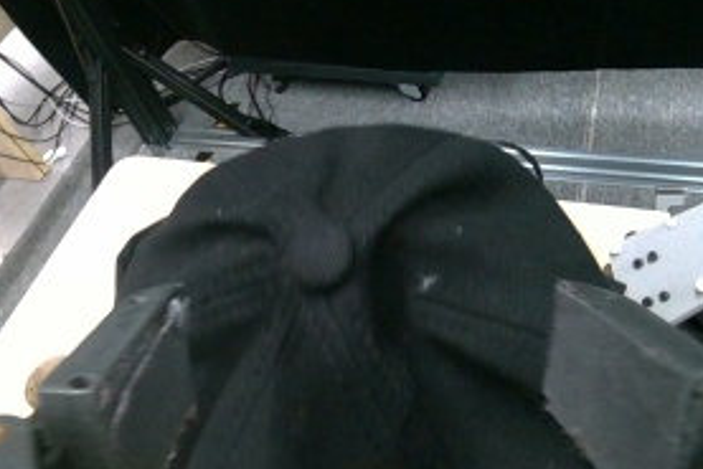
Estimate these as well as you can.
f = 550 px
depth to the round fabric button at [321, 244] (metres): 0.14
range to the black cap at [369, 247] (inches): 5
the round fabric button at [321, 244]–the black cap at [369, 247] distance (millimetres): 12
